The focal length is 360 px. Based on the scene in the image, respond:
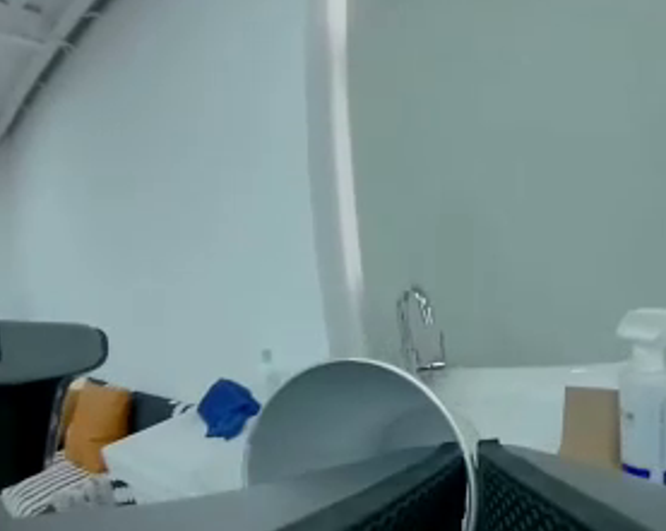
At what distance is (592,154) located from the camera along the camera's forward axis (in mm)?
716

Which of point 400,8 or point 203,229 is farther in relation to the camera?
point 203,229

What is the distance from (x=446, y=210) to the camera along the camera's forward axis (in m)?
0.942

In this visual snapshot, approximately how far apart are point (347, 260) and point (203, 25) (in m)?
1.065

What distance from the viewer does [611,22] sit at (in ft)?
2.155

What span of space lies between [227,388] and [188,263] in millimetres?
560

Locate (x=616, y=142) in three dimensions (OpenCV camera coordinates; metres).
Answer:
(0.676, -0.320, 0.679)

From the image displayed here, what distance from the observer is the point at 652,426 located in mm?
225

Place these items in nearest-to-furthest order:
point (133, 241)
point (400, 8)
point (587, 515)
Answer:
point (587, 515)
point (400, 8)
point (133, 241)

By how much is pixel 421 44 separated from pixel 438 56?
0.074m

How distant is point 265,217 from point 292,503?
103.4cm

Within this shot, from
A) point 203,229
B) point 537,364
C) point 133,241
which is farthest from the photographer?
point 133,241

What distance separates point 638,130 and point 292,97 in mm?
946

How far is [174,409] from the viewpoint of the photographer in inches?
55.24

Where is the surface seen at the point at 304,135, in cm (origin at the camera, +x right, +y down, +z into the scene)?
(-8.9, -34.9, 99.5)

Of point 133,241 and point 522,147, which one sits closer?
point 522,147

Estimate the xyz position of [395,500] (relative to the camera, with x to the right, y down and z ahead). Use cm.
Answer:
(1.0, 5.2, 7.1)

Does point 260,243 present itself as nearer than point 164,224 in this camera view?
Yes

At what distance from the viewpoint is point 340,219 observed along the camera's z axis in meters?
1.086

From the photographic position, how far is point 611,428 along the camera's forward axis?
0.381m

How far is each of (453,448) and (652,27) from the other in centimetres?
114.6

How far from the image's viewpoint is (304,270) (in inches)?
39.52

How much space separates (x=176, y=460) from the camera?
0.678m
